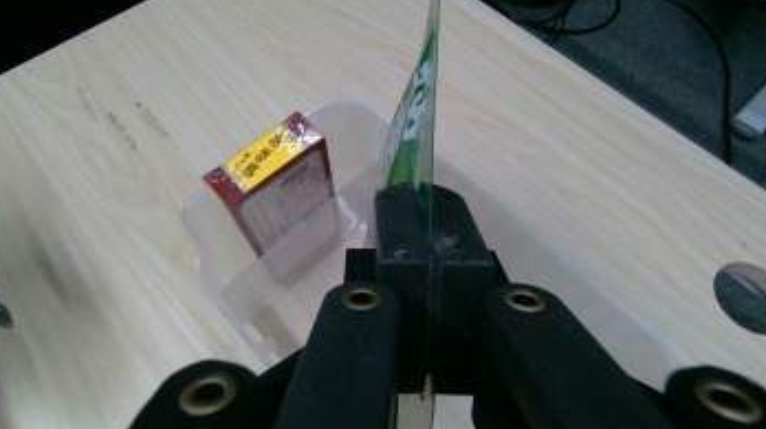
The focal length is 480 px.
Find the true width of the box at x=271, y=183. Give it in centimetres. 5.6 cm
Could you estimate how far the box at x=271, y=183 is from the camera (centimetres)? 23.6 cm
